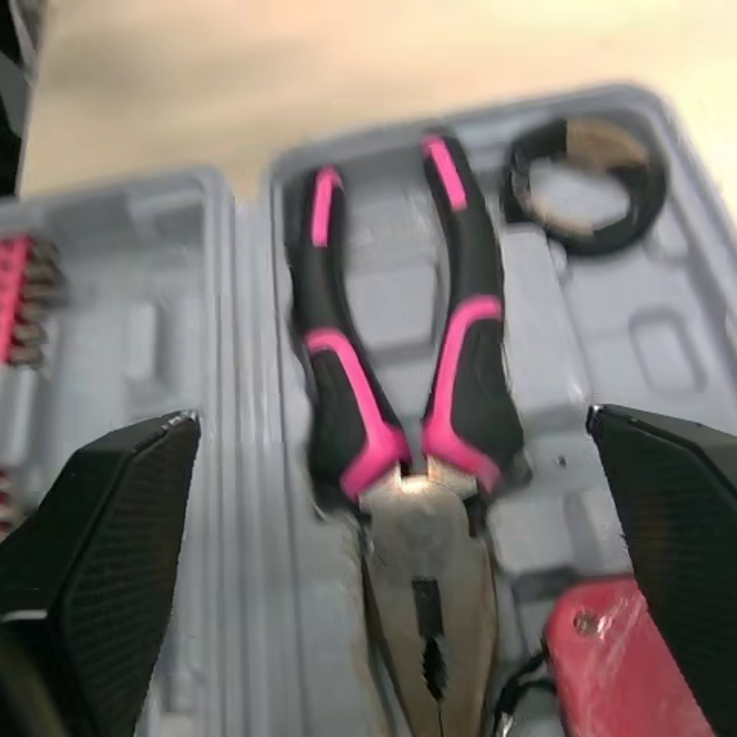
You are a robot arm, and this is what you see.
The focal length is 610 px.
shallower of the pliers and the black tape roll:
The pliers.
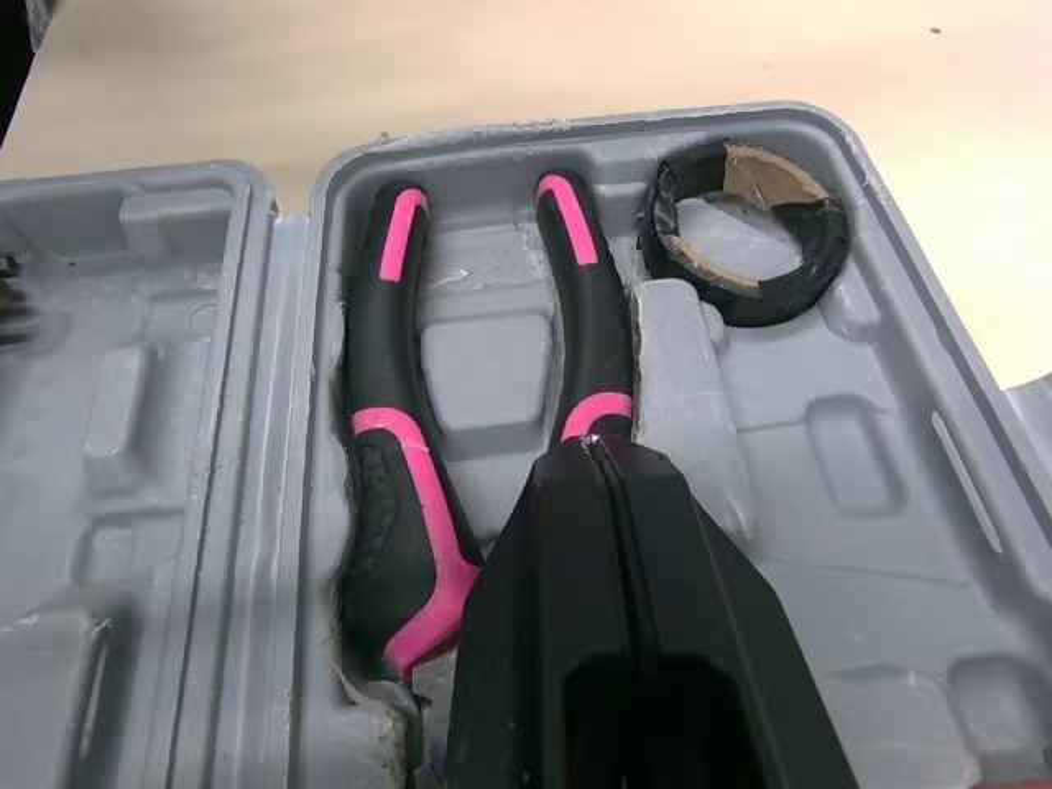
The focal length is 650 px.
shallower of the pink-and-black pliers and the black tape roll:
The pink-and-black pliers.
